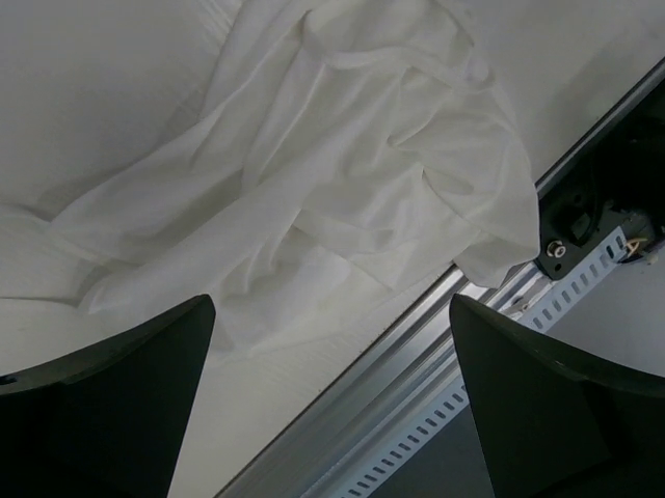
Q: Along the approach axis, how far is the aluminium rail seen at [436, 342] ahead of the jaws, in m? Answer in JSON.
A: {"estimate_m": 0.073}
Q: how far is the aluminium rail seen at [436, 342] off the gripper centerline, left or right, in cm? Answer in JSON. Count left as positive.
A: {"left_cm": -8.4}
